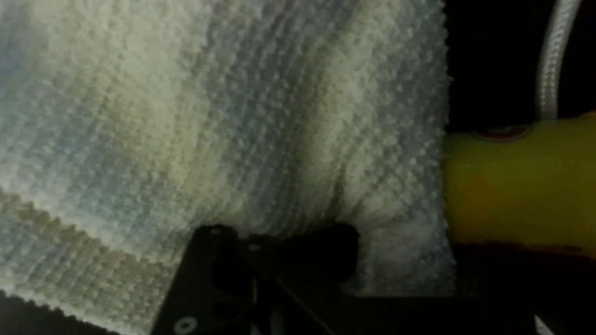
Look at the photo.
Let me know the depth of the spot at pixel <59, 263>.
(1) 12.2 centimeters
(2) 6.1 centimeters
1
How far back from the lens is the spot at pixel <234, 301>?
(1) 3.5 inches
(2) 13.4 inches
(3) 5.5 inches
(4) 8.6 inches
1
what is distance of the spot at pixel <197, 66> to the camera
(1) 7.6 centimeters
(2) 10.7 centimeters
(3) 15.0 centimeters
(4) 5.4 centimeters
2
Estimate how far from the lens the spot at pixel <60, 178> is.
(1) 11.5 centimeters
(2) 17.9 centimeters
1
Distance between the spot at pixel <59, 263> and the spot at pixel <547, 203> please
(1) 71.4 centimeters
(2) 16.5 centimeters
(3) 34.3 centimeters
2
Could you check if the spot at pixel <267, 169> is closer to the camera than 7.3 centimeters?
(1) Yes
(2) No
2
